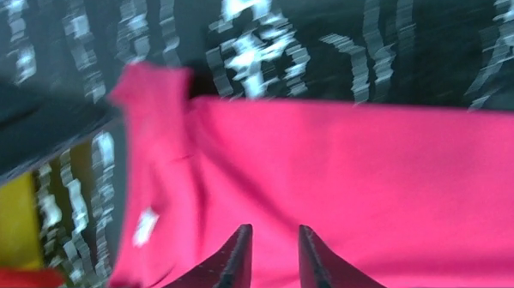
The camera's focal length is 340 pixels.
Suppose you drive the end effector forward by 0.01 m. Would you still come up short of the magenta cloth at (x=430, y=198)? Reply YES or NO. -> YES
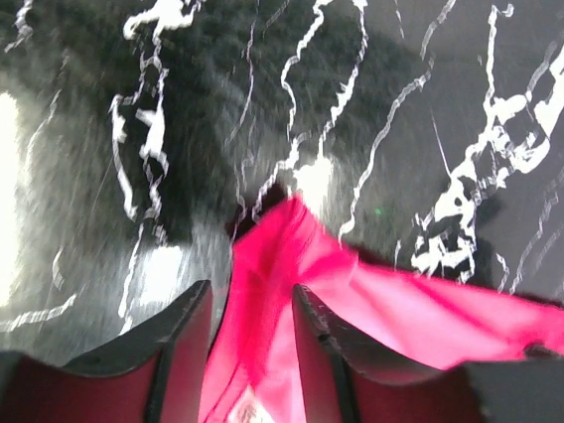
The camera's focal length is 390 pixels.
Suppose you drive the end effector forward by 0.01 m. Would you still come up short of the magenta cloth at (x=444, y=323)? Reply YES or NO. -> YES
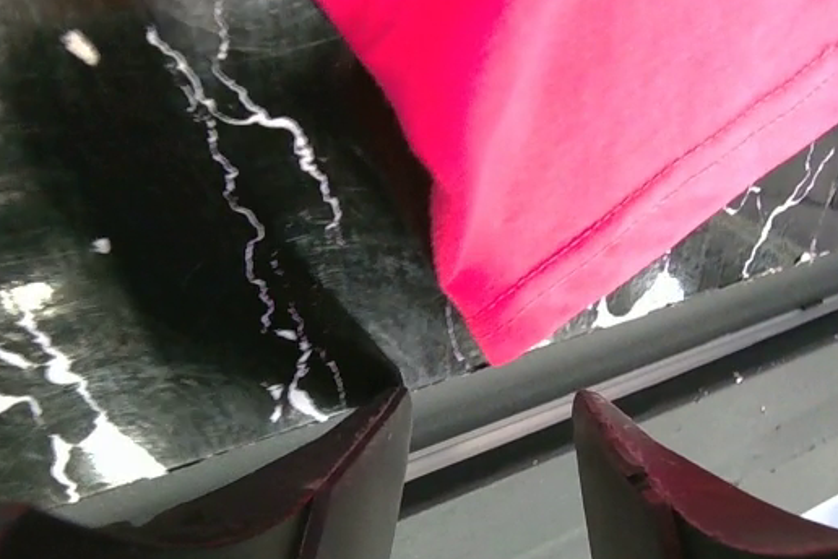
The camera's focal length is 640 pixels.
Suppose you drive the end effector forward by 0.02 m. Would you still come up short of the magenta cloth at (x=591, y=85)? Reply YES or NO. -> YES
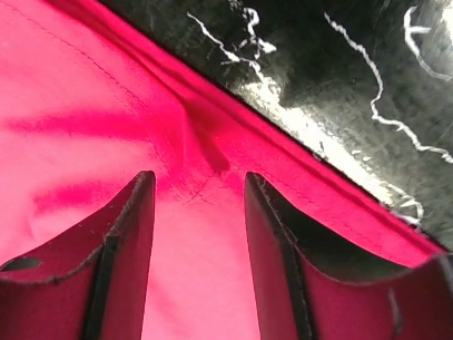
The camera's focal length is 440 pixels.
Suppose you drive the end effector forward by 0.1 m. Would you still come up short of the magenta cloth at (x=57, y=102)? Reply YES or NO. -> NO
